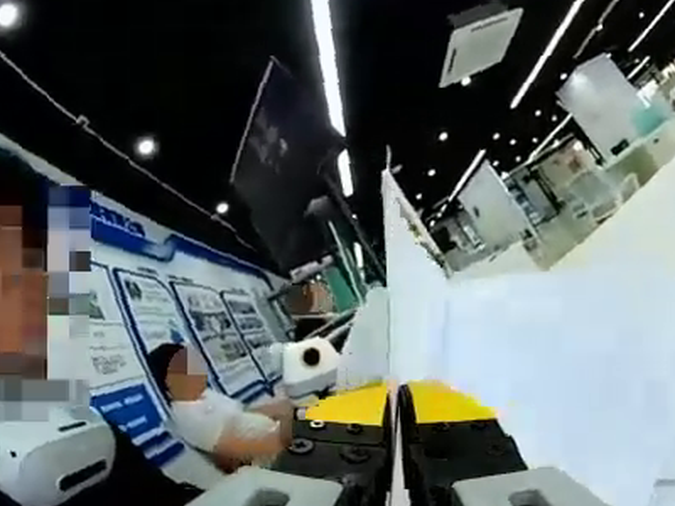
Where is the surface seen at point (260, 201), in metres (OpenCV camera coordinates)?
(-0.279, -0.180, 1.251)

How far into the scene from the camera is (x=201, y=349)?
2687mm

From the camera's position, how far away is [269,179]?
1146 mm

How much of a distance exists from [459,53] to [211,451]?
3.620 metres

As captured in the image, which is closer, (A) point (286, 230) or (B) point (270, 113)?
(B) point (270, 113)

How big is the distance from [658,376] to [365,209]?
225.88 inches

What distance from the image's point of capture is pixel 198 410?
1357mm

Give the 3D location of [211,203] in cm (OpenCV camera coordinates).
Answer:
(-158.2, -58.6, 421.8)

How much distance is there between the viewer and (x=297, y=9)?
2.202 m

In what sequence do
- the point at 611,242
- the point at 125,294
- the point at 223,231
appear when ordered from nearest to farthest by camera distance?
the point at 611,242, the point at 125,294, the point at 223,231

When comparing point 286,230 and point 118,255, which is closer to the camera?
point 286,230

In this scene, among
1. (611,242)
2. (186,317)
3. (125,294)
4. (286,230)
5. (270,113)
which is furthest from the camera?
(186,317)

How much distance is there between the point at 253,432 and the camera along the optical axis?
1372mm

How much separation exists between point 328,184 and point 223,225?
13.539ft

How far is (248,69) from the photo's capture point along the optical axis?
8.529 feet

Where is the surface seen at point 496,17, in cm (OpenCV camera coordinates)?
(140.1, -218.7, 251.5)

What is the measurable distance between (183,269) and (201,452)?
2.256 meters

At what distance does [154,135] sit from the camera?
2.711 m

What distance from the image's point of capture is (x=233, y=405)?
154.9 centimetres

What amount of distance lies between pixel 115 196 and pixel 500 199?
10.151 ft

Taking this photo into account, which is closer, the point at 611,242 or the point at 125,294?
the point at 611,242

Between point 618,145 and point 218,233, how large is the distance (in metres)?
6.171

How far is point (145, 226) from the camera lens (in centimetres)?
286.2
